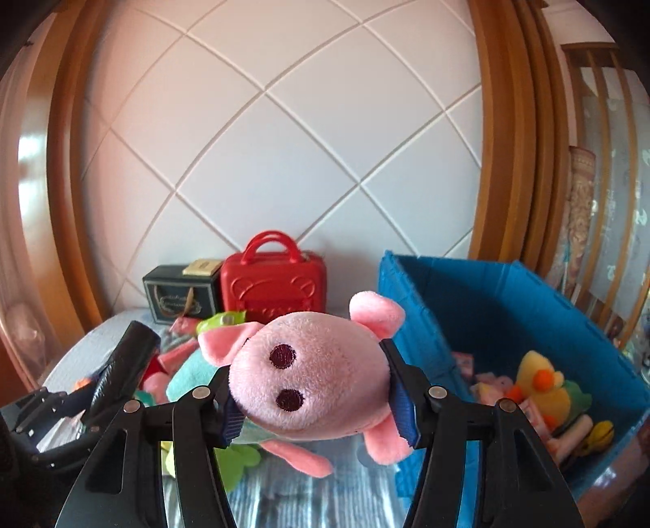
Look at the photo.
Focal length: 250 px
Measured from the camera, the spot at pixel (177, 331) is 632 mm away.
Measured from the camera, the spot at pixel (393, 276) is 458 mm away.
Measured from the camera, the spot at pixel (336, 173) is 715 mm away.
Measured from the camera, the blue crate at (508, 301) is 542 mm away.
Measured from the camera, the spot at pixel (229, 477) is 285 mm away.
